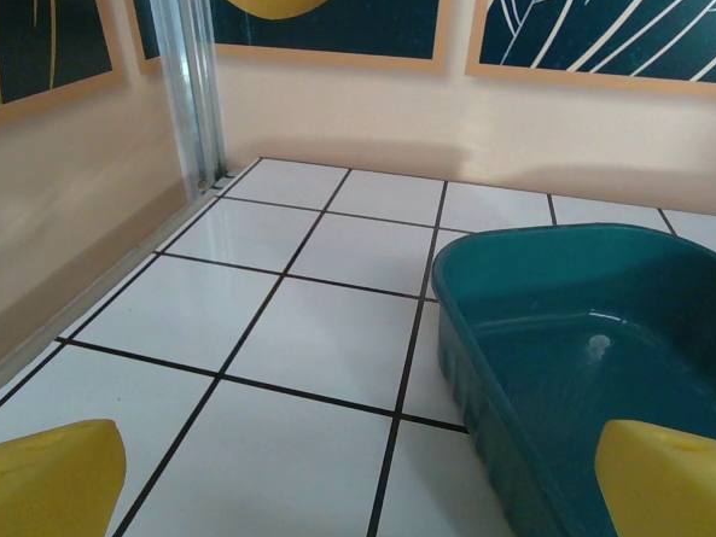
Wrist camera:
- Need to know if the spot at (603, 359) is further from the camera than the spot at (219, 491). Write 1 for yes and 0 for no.
- 1
- From this vantage point, how far off is the spot at (295, 238)?
- 384 mm
- What's the depth of the spot at (306, 284) in this frame?
- 333 mm
- Of the spot at (505, 175) and the spot at (504, 322), which one is farther from the camera?
- The spot at (505, 175)
- Range to the spot at (297, 363)?
- 271 mm
- How far is it from the spot at (306, 284) over to the spot at (297, 363)?
- 76 mm
- Could you tell me how far apart the spot at (505, 175) and the spot at (295, 238) really are?
- 227 mm
